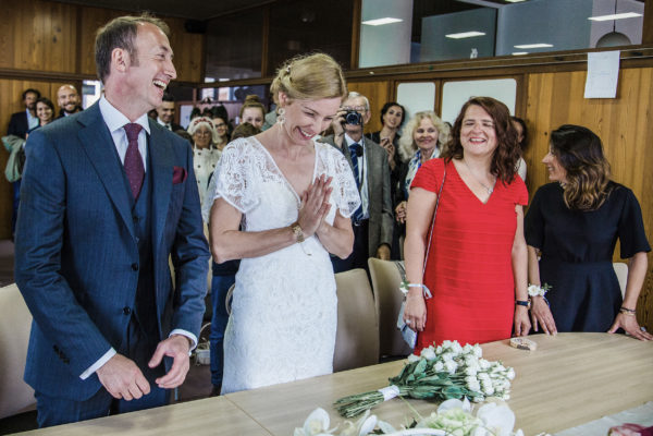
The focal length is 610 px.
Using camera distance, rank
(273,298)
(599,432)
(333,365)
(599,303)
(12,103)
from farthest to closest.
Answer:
(12,103) > (599,303) > (333,365) > (273,298) > (599,432)

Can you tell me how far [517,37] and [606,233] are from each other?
9.76ft

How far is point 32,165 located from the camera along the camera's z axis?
149 centimetres

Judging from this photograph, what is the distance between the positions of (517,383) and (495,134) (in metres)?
1.06

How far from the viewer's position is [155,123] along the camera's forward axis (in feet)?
5.81

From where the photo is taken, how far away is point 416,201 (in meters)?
2.56

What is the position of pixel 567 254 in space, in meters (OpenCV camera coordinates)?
(1.15, 0.17, 2.93)

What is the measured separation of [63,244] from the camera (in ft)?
5.14

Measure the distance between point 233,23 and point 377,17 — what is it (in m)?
3.52

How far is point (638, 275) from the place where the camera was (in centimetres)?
277

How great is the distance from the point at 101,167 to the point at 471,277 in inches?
58.9

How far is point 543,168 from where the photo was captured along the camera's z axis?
5004 millimetres

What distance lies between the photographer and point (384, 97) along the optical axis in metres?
6.64

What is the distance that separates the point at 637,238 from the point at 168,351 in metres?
2.19

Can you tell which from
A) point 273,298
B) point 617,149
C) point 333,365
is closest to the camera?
point 273,298

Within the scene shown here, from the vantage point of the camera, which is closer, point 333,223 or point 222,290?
point 333,223

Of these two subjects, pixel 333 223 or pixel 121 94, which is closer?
pixel 121 94

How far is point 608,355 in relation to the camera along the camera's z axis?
2.26 m

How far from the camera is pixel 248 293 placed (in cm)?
201

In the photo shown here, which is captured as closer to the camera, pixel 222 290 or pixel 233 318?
pixel 233 318

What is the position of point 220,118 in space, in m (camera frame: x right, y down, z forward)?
(-1.09, -1.03, 6.32)

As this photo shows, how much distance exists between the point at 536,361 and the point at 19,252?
5.47 ft

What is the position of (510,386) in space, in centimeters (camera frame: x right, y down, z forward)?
(56, 51, 187)
